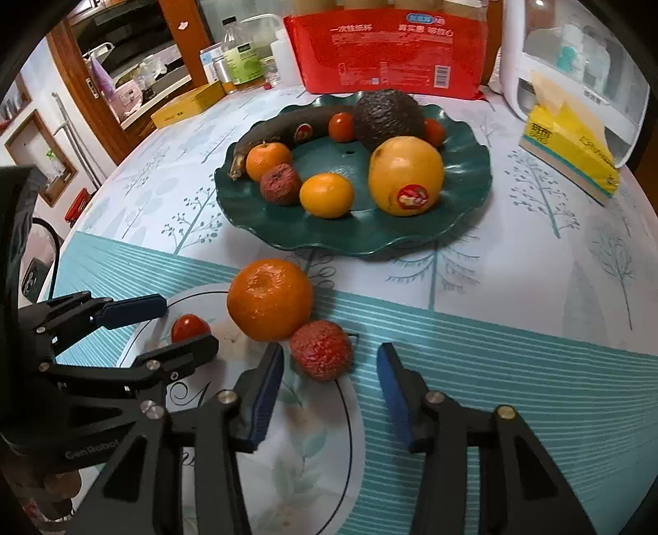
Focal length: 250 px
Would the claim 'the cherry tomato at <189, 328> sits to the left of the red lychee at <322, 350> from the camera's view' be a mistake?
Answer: no
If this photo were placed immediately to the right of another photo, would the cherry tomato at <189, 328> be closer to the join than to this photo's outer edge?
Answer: yes
